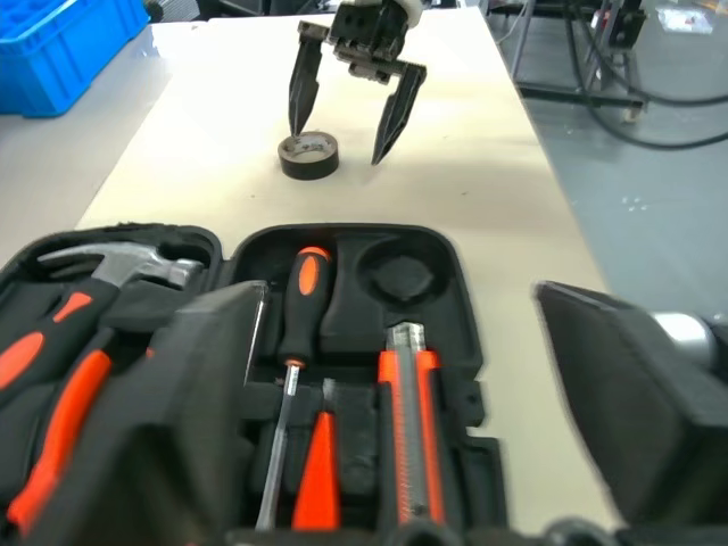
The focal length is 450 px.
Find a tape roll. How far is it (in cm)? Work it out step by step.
Position in the image: (309, 154)
Edges: (279, 155), (337, 155)
Span in pixels = 337 - 279 = 58 px
Real span ≈ 5.0 cm
Depth = focal length * real span / span in pixels = 450 * 5.0 / 58 = 38.8 cm
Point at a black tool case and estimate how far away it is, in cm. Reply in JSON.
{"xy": [167, 469], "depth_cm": 6.6}
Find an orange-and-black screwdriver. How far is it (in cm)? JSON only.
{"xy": [307, 292], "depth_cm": 26.0}
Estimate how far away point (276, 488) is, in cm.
19.5
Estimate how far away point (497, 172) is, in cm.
37.8
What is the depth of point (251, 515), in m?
0.191
